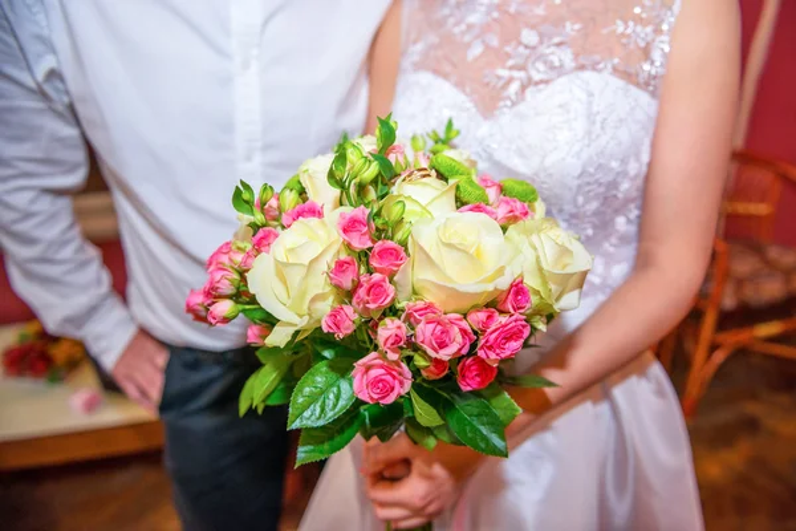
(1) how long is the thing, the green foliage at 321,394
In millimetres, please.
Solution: About 61 mm.
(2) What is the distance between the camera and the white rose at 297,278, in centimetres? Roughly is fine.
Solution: Looks like 63 cm.
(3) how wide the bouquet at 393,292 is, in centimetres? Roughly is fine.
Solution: roughly 27 cm
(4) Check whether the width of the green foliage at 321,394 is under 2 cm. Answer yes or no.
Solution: No
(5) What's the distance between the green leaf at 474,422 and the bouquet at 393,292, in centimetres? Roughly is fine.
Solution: 12 cm
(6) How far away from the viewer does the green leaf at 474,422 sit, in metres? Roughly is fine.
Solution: About 0.69 m from the camera.
